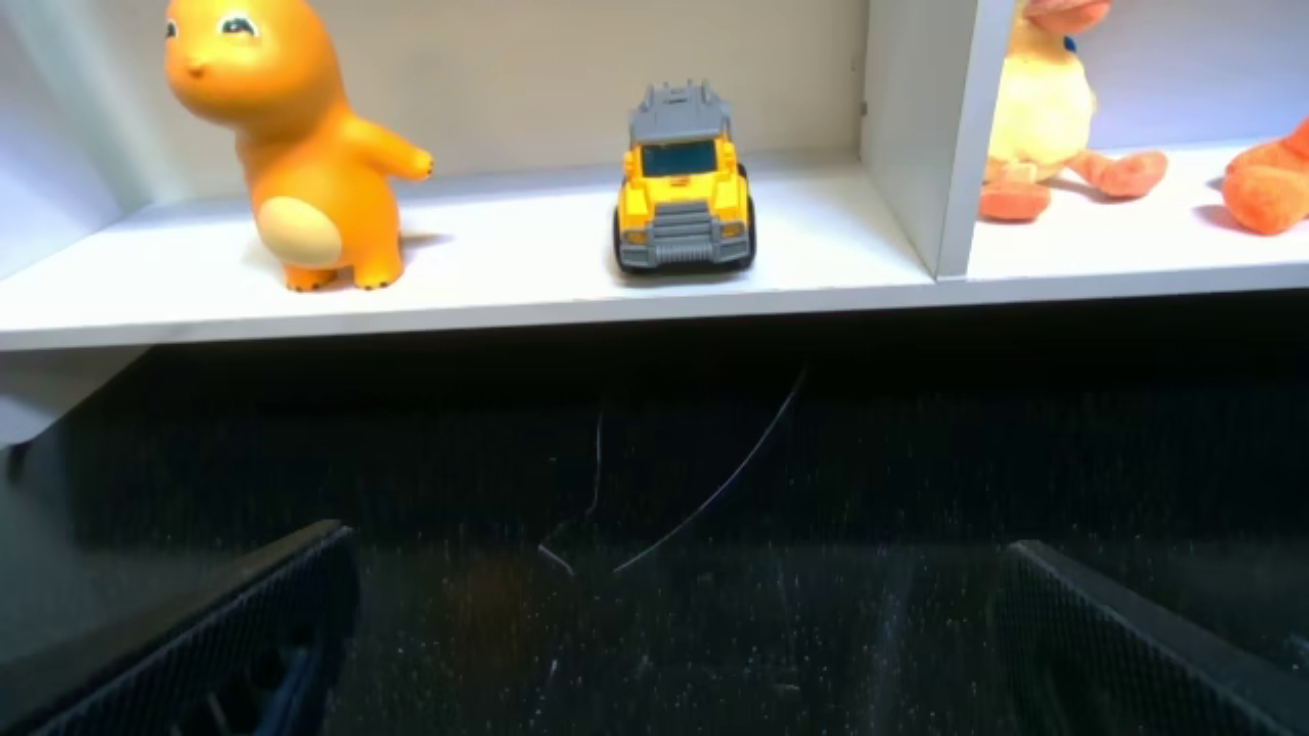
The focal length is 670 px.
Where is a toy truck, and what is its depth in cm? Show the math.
Location: (684, 217)
Edge pixels: (623, 179), (746, 174)
Span in pixels = √((746 − 623)² + (179 − 174)²) = 123 px
Real span ≈ 5.4 cm
Distance from the camera = focal length × real span ÷ span in pixels = 670 × 5.4 ÷ 123 = 29.4 cm
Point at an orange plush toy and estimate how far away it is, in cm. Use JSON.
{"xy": [256, 82], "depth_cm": 26.5}
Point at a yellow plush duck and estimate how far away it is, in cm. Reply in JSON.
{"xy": [1048, 99], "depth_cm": 31.6}
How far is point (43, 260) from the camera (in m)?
0.42
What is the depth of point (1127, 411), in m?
0.33
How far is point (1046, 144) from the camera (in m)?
0.32
